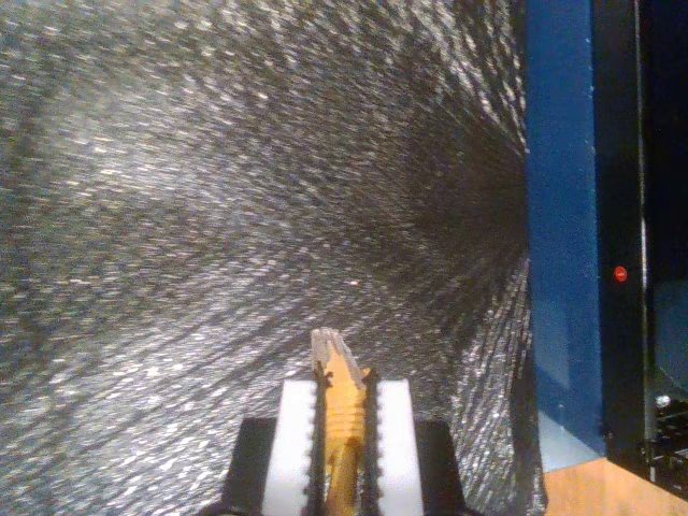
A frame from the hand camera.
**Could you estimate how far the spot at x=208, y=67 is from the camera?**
338 mm

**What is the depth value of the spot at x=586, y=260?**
478 mm

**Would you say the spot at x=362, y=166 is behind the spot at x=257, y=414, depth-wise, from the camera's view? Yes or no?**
yes

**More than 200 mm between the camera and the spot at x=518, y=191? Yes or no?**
yes

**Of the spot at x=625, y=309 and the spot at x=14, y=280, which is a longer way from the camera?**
the spot at x=625, y=309

